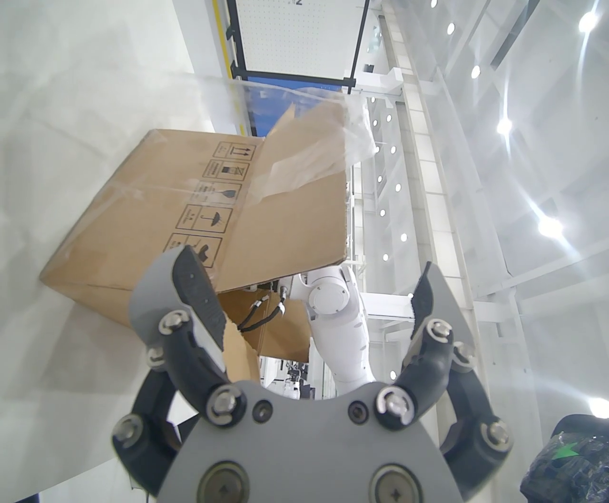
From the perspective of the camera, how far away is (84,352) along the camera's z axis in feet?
0.755

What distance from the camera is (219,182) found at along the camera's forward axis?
0.817 feet

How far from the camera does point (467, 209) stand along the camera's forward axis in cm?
549.4

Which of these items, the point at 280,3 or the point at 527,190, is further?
the point at 527,190

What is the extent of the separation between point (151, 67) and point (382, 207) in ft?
24.027

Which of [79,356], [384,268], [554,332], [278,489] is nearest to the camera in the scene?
[278,489]

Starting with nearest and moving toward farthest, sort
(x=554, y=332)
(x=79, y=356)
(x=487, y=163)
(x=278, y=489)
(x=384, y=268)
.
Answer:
(x=278, y=489), (x=79, y=356), (x=554, y=332), (x=487, y=163), (x=384, y=268)

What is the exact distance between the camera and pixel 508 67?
13.848 ft

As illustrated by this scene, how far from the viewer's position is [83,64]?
0.640 ft

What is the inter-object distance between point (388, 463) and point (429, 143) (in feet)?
24.502

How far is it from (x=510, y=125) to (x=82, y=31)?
650.4 cm

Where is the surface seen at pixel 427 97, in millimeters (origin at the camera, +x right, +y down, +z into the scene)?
(3309, -4378, 6261)

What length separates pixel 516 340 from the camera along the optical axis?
4.281 metres

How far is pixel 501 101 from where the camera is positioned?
4493 millimetres

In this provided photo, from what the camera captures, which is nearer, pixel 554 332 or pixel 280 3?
pixel 280 3

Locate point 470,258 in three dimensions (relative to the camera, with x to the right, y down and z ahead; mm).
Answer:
(3912, 175, 5457)

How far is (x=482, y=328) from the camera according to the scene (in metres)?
5.088

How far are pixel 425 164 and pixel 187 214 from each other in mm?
6924

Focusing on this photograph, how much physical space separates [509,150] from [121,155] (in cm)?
639.3

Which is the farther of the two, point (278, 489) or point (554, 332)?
point (554, 332)

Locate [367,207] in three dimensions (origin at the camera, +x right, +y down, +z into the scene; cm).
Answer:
(183.9, -140.9, 738.7)

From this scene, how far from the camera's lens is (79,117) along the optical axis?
202 mm

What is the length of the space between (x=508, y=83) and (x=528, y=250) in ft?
11.487
